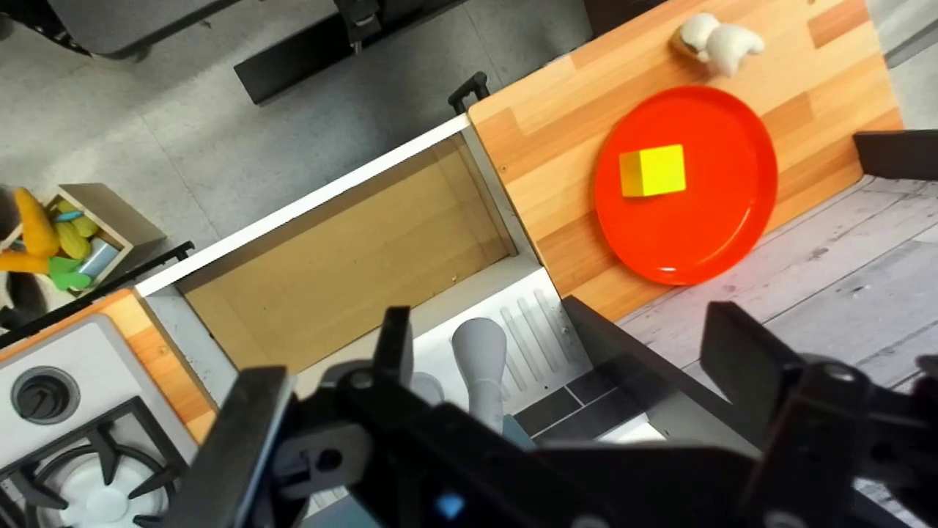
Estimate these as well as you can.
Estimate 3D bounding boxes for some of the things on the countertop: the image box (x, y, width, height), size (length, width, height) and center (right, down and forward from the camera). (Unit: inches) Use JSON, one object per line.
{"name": "white toy figurine", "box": [672, 13, 93, 64], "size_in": [2.3, 1.6, 1.7], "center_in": [8.4, -7.6, 18.4]}
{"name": "red plate", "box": [595, 86, 183, 199], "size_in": [6.8, 6.7, 0.7], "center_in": [7.9, -2.8, 19.7]}

